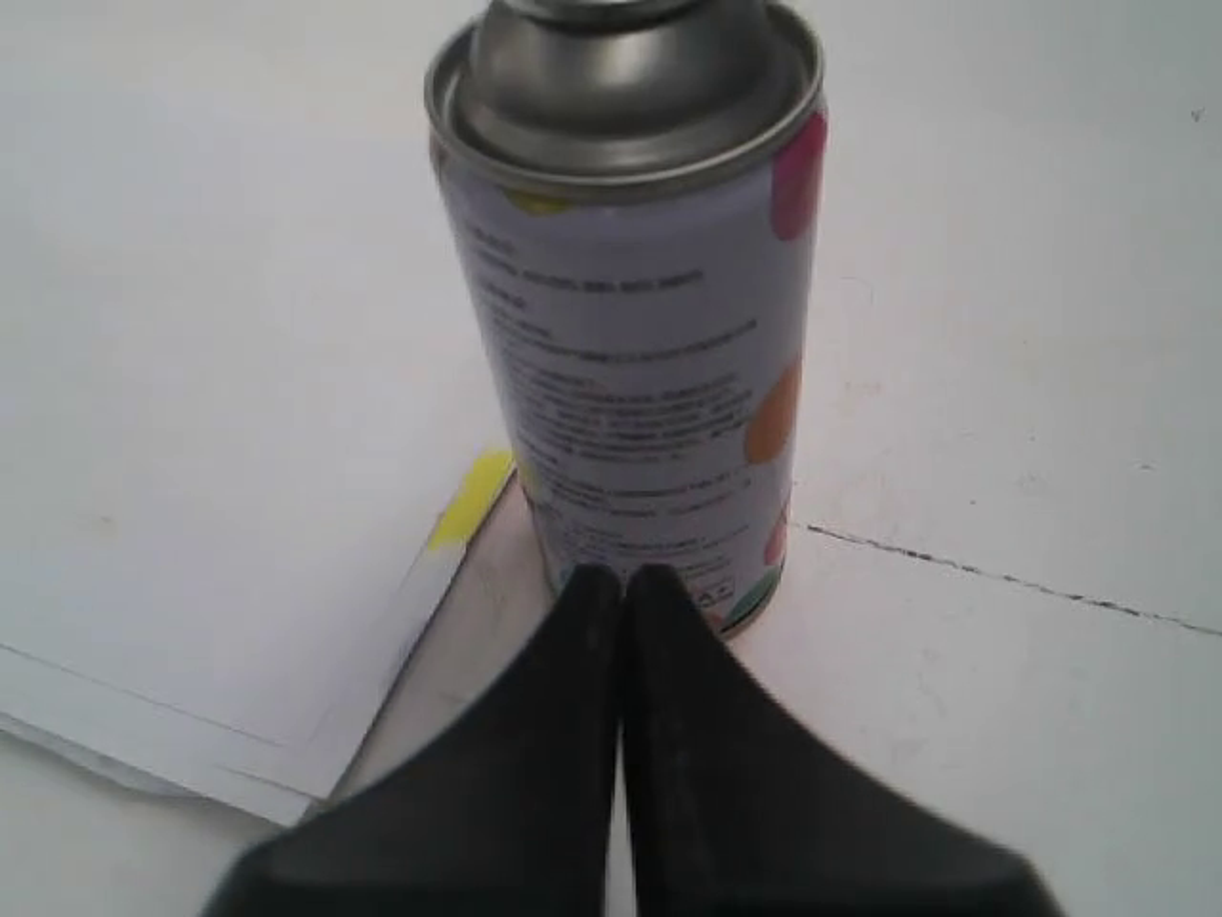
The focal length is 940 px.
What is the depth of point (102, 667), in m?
0.224
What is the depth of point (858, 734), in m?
0.202
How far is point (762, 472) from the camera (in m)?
0.179
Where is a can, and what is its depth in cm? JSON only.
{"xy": [631, 144], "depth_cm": 12.2}
